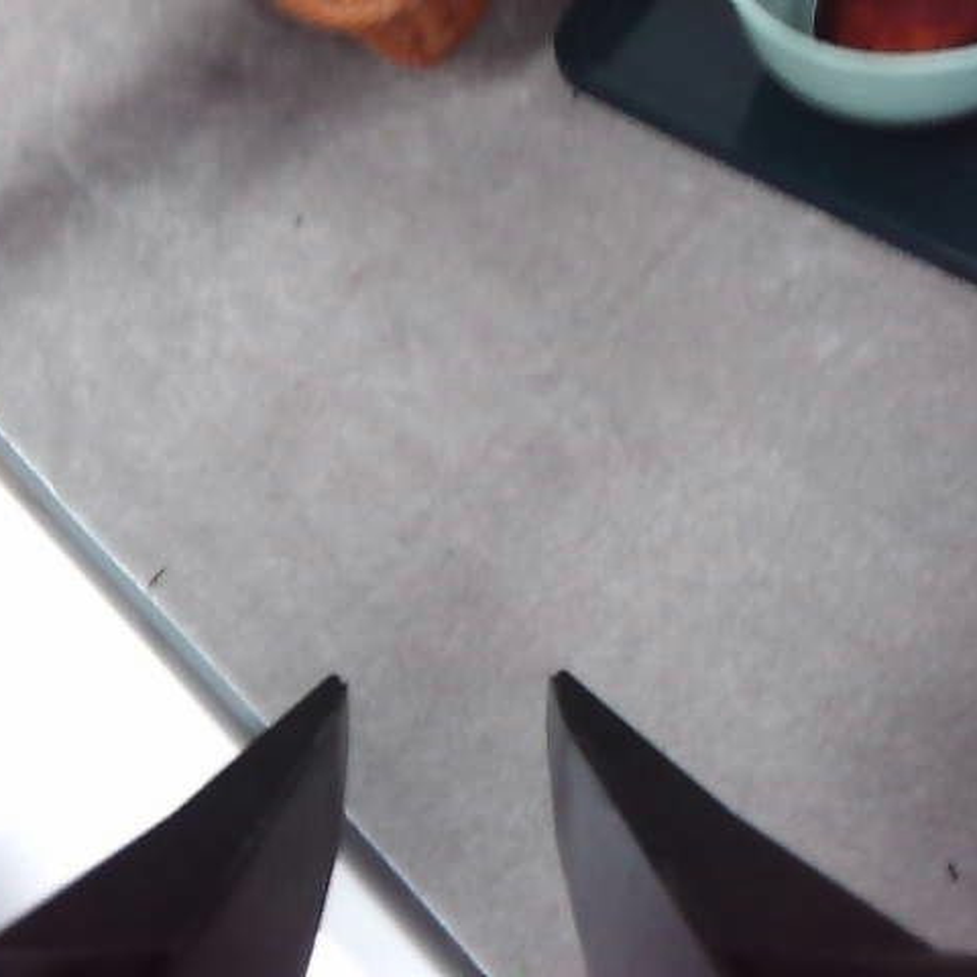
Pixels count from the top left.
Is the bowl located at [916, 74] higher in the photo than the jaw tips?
yes
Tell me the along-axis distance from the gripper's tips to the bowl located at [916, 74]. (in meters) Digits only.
0.167
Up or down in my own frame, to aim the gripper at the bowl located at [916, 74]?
up
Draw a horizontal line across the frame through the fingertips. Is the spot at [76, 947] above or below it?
below
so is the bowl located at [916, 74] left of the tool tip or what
no
